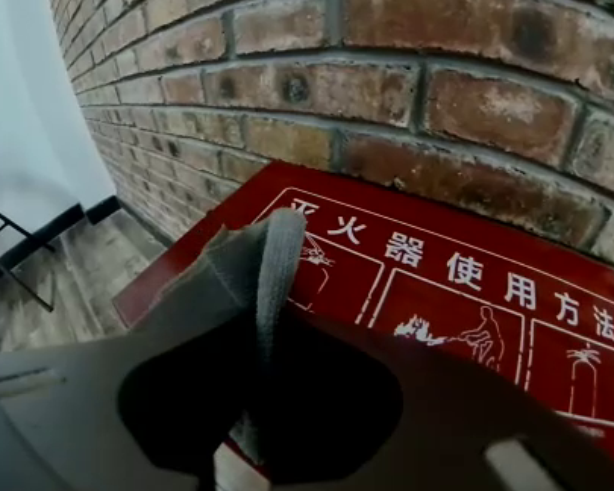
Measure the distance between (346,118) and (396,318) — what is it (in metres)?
0.160

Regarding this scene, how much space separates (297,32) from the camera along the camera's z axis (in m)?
0.141

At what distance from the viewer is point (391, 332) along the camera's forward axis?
0.114 meters

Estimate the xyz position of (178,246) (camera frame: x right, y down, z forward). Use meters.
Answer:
(-0.095, 0.003, 0.154)

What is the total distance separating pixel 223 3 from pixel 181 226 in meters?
0.588

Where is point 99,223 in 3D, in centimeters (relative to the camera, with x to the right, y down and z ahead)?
(-110.8, -7.0, 93.2)

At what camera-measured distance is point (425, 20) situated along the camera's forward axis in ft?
0.331

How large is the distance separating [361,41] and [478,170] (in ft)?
0.437

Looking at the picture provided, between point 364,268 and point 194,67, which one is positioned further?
point 194,67

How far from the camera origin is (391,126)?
0.548 ft

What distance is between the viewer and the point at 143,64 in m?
0.246

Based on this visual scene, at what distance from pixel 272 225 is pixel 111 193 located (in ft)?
4.413

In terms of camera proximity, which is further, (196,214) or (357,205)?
(196,214)

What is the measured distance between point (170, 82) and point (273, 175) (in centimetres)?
24.8

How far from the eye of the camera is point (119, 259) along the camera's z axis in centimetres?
78.6

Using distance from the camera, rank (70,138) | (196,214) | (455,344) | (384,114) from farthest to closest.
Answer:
(70,138)
(196,214)
(384,114)
(455,344)

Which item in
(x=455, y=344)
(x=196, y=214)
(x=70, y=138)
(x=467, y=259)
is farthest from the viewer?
(x=70, y=138)

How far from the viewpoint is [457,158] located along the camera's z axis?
158 millimetres

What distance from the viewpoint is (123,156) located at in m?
0.567

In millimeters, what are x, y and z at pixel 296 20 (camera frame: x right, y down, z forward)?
(-2, -183, 133)

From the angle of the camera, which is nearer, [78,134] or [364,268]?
[364,268]

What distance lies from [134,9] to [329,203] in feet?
1.403

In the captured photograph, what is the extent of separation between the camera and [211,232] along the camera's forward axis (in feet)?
0.527
